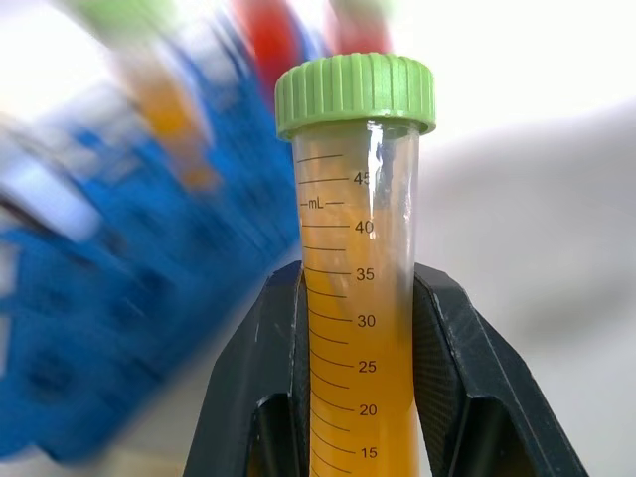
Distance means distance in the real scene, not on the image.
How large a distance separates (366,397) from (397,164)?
4.9 centimetres

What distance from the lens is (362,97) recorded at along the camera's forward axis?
7.2cm

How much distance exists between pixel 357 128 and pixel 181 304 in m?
0.129

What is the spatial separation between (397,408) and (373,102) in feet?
0.209

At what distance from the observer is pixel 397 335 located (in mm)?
83

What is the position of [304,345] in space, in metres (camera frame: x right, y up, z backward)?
(-0.003, -0.021, -0.077)

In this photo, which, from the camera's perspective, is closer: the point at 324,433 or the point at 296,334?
the point at 296,334

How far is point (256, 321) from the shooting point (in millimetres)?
72

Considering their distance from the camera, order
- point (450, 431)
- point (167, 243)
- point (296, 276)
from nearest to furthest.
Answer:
point (450, 431), point (296, 276), point (167, 243)

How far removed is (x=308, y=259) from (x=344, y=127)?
0.029m

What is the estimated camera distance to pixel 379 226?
0.078 m

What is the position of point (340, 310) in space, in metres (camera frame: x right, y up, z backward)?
(0.004, -0.015, -0.081)

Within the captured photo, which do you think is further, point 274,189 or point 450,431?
point 274,189

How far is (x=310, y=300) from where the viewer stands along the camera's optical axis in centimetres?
8.7

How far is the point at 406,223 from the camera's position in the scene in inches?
3.16

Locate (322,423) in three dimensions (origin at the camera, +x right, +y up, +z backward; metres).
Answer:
(0.001, -0.042, -0.089)

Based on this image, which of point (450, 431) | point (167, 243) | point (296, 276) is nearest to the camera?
point (450, 431)

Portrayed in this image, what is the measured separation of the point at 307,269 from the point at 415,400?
37 millimetres

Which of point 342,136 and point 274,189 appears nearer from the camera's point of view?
point 342,136

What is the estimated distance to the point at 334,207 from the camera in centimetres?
7.8

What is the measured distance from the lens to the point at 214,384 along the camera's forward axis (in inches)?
2.44

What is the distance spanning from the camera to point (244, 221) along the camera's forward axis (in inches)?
7.20
